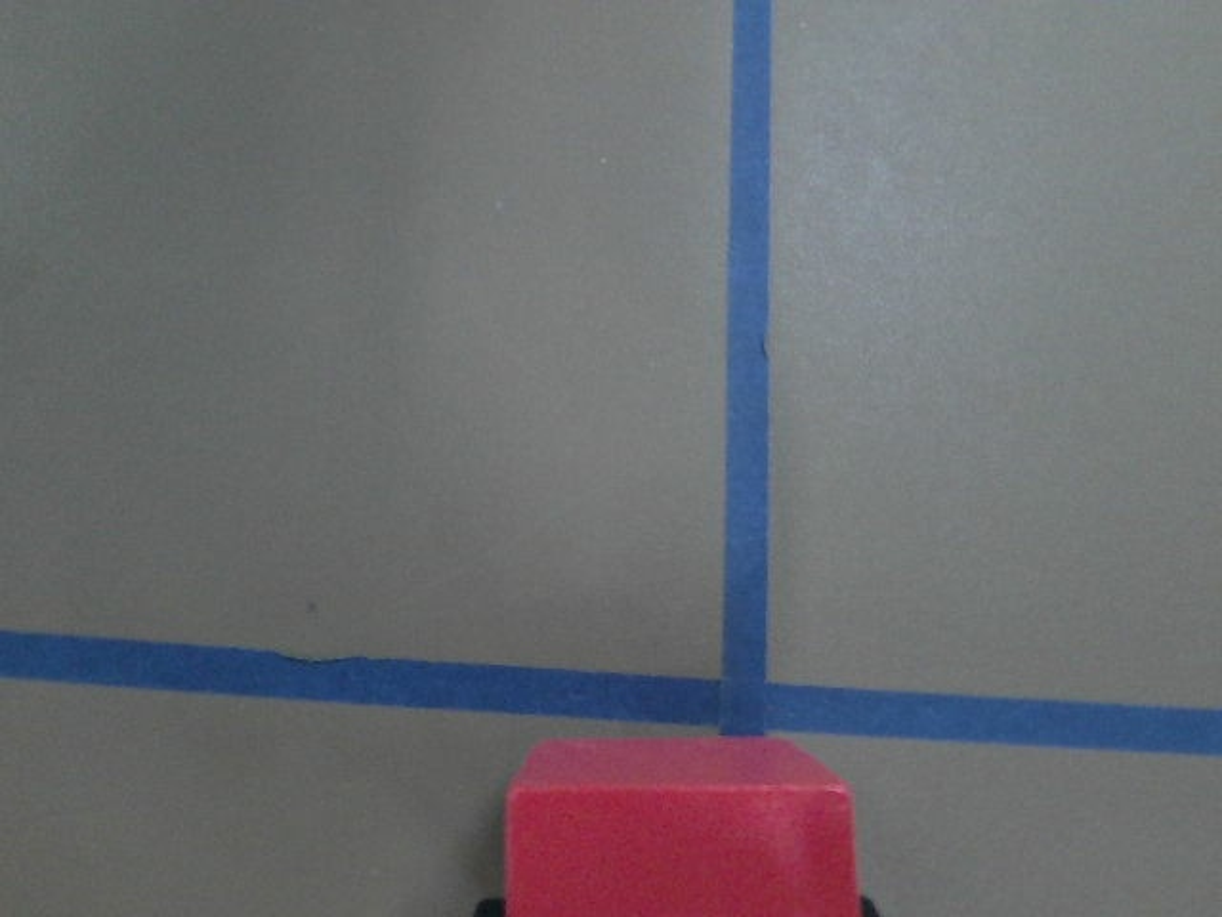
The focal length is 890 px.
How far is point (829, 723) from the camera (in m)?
0.196
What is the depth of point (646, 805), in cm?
13.8
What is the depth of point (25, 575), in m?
0.199
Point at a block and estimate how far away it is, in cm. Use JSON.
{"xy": [621, 826], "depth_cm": 13.7}
